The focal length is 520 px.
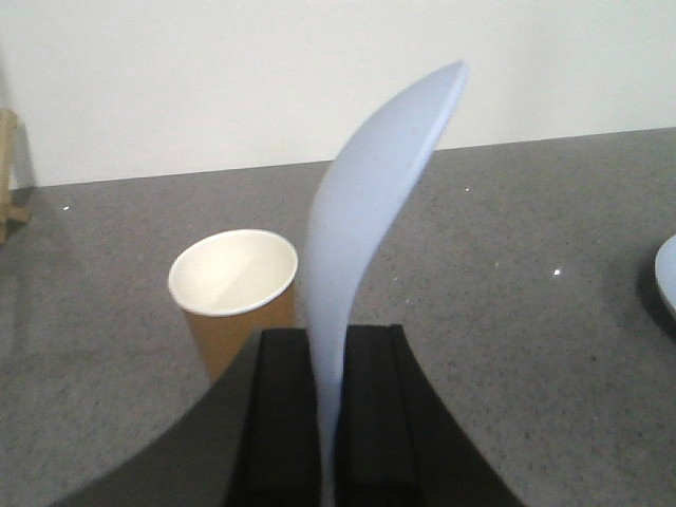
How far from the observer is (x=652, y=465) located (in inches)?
14.11

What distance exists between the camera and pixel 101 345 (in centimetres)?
48.3

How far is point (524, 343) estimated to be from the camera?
45.7cm

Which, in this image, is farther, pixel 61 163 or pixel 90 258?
pixel 61 163

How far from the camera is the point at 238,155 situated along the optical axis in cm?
75.0

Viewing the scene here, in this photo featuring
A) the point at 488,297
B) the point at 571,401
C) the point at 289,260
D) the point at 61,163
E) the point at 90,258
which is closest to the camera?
the point at 289,260

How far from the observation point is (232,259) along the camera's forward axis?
39.5 centimetres

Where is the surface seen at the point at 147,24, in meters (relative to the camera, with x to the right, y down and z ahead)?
(-0.218, -0.253, 0.641)

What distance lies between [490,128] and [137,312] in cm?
54.1

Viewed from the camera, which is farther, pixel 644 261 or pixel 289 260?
pixel 644 261

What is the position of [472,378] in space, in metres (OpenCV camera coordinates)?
(0.119, 0.119, 0.429)

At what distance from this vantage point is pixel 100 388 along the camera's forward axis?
442 millimetres

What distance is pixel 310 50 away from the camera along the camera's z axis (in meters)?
0.68

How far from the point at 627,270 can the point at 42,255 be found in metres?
0.63

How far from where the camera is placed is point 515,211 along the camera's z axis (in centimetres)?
62.7

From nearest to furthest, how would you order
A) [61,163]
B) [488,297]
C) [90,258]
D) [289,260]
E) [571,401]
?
1. [289,260]
2. [571,401]
3. [488,297]
4. [90,258]
5. [61,163]

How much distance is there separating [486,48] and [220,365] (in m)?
0.55

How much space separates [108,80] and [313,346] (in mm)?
676

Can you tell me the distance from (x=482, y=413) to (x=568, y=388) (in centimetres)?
7.5

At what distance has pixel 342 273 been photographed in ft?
0.29

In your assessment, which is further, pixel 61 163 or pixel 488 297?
pixel 61 163

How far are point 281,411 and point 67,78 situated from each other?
0.70 metres

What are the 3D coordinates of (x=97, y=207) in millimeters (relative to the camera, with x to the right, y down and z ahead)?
(-301, -33, 692)
